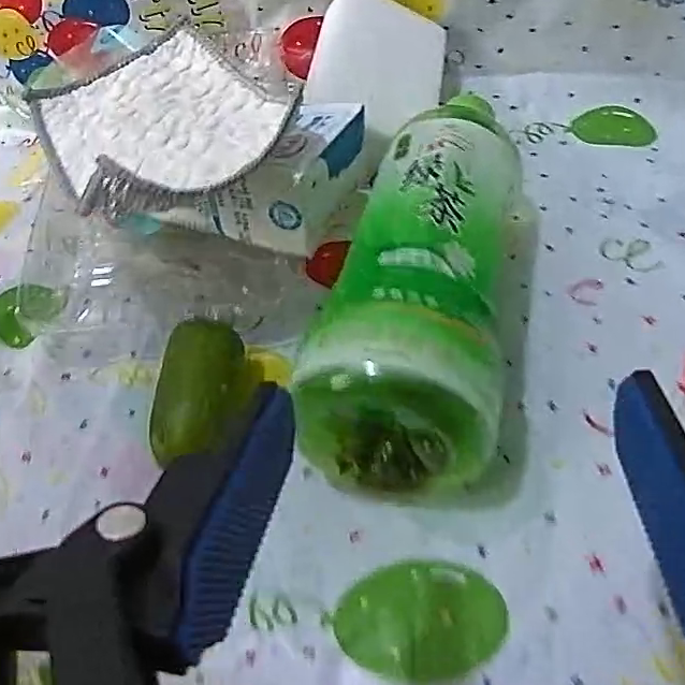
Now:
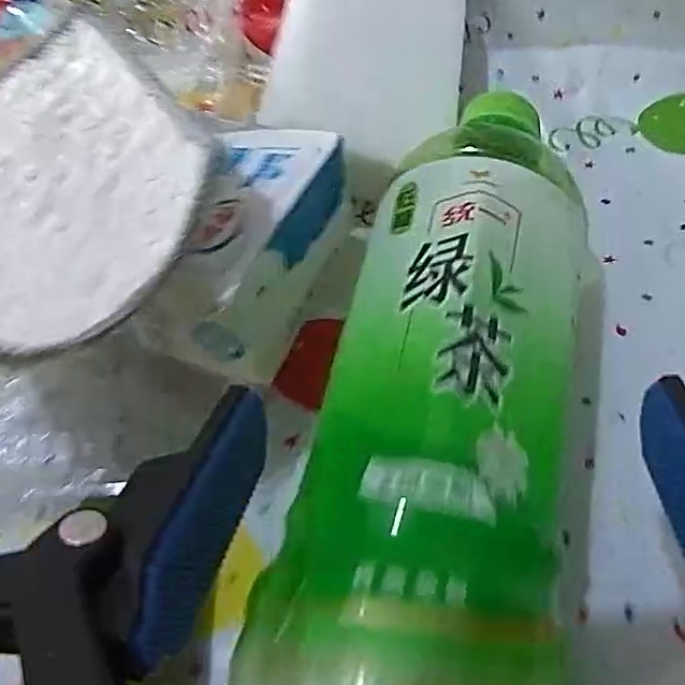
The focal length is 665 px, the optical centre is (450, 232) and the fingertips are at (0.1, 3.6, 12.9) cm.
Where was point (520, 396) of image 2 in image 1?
[471, 233]
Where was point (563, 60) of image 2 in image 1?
[517, 84]
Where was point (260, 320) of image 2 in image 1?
[311, 204]
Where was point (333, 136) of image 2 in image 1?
[358, 105]
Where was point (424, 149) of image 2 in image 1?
[414, 119]
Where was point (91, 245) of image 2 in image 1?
[207, 153]
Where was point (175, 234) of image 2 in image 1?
[264, 147]
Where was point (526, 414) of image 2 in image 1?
[475, 244]
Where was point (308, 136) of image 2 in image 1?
[341, 106]
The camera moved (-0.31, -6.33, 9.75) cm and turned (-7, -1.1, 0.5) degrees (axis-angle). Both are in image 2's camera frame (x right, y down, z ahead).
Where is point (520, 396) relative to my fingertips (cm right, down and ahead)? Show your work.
Match in image 1: (471, 233)
Lens distortion: small
Corrected for the turn = (471, 233) rotated by (7, 1.1, -0.5) degrees = (484, 151)
Shift in y = 151 - 396 = -245 px
Pixels from centre = 151 - 232 = -81 px
Depth = (focal length × move down - pixels from centre × move ahead) / shift = (665 × (-6.33) - (-81) × 9.75) / (-245) = (-4209.45 - (-789.75)) / (-245) = -3419.7 / (-245) = 14.0 cm
Right of the camera = (x - centre x) × depth / focal length = (520 - 450) × 14.0 / 665 = 1.5 cm
Down from the camera = (y - centre y) × depth / focal length = (396 - 232) × 14.0 / 665 = 3.5 cm
From the fingertips = (right, down, depth) - fingertips = (1.5, 3.5, 14.0) - (0.1, 3.6, 12.9) = (1.4, -0.1, 1.1) cm
Would the fingertips close on that exact spot? maybe
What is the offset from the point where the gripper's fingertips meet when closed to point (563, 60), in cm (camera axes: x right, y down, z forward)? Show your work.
Match in image 1: (517, 84)
Lens distortion: small
Corrected for the turn = (517, 84) rotated by (7, 1.1, -0.5) degrees = (531, -5)
Shift in y = -5 - 60 = -65 px
Pixels from centre = -5 - 232 = -237 px
Depth = (focal length × move down - pixels from centre × move ahead) / shift = (665 × (-6.33) - (-237) × 9.75) / (-65) = (-4209.45 - (-2310.75)) / (-65) = -1898.7 / (-65) = 29.2 cm
Right of the camera ≈ 5.1 cm
Down from the camera ≈ -7.8 cm
From the fingertips = (right, down, depth) - fingertips = (5.1, -7.8, 29.2) - (0.1, 3.6, 12.9) = (5.0, -11.4, 16.3) cm
Would the fingertips close on that exact spot? no
